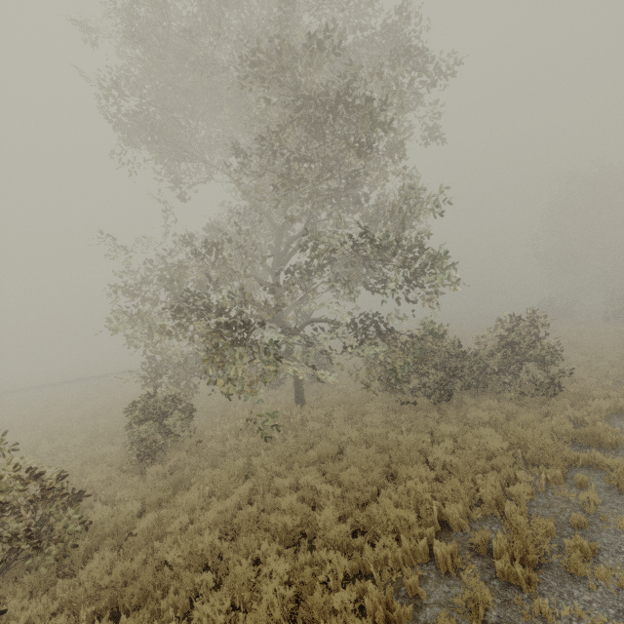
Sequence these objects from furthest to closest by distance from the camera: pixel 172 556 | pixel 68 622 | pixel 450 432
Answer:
1. pixel 450 432
2. pixel 172 556
3. pixel 68 622

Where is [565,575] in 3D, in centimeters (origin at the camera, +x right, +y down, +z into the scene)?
(398, 415, 491)

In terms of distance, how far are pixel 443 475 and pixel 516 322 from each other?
774cm

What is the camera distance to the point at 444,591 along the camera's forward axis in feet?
16.1

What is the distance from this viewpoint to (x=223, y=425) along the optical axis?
1267 centimetres

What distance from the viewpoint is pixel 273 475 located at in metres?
8.66

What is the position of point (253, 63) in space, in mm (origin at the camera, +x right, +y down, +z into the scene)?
(-1352, -5782, 7270)

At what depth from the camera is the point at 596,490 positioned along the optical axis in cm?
677

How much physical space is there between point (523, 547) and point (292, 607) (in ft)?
13.0

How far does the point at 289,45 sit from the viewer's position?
24.5 feet

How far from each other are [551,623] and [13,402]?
33.3 m

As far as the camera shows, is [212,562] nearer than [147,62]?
Yes

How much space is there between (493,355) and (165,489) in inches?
507

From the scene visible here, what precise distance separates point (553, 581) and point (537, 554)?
1.47ft

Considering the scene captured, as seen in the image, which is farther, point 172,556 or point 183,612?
point 172,556

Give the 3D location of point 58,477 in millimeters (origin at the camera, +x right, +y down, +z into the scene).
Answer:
(-4808, 3128, 5906)

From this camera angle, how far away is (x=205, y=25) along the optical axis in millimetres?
10648

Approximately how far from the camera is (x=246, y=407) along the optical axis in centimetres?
1542

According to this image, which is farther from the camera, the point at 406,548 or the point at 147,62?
the point at 147,62

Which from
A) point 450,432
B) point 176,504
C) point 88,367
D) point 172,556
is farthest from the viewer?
point 88,367

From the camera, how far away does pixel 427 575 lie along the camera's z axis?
5246 mm

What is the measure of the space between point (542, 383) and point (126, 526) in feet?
45.4
